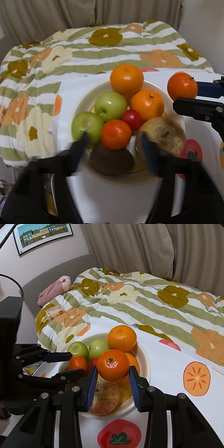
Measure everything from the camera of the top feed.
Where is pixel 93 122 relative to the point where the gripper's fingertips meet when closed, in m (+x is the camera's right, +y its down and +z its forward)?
(-0.029, -0.012, 0.014)

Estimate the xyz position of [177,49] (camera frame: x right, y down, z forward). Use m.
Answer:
(0.462, -0.436, 0.553)

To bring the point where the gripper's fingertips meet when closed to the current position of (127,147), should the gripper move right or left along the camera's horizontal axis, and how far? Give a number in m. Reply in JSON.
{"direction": "right", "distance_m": 0.023}

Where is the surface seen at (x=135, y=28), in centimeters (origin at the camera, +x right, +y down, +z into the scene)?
(21.9, -77.4, 73.6)

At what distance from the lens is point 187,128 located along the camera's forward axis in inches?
7.20

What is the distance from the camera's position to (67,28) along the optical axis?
783 millimetres

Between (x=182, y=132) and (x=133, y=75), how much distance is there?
0.114 m

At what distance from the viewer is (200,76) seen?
0.821 feet

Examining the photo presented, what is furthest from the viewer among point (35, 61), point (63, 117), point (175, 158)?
point (35, 61)

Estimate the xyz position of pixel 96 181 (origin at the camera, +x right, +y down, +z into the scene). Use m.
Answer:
(-0.027, 0.119, 0.151)

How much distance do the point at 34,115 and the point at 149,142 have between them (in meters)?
0.548

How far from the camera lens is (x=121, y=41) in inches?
23.87

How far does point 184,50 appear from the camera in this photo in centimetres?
60.1

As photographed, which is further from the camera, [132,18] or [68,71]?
[132,18]

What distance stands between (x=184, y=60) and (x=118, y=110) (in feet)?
2.266

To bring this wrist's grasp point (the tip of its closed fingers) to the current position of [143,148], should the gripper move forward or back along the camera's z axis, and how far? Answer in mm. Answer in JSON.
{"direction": "back", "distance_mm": 32}

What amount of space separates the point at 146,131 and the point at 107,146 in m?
0.053

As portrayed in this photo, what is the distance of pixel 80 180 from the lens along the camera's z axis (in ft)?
0.495

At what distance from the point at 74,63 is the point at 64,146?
21.00 inches

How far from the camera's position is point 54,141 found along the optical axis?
0.180 meters

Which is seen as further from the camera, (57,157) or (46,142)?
(46,142)

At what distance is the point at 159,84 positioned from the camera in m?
0.237

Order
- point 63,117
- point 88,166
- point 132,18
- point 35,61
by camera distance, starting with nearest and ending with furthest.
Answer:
point 88,166
point 63,117
point 35,61
point 132,18

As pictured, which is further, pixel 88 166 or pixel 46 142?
pixel 46 142

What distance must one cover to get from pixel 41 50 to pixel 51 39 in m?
0.210

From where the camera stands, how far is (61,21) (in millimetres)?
689

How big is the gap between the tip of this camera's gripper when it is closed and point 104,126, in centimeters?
1.6
